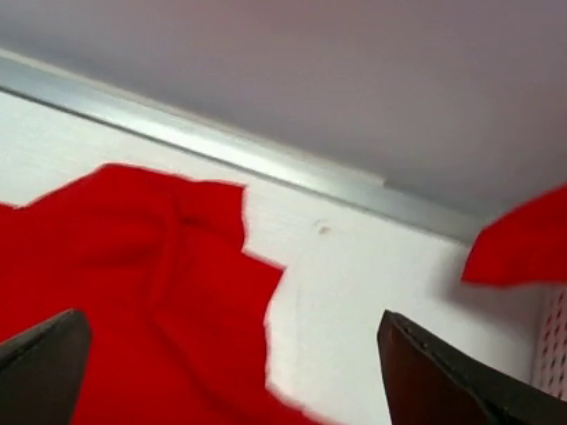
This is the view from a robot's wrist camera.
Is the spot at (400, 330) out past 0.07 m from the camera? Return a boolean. true
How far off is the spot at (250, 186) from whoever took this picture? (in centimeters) 35.1 cm
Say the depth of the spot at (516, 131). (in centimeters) 29.8 cm
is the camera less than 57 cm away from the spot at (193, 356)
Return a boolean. true
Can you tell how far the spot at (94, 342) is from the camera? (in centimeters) 28.0 cm
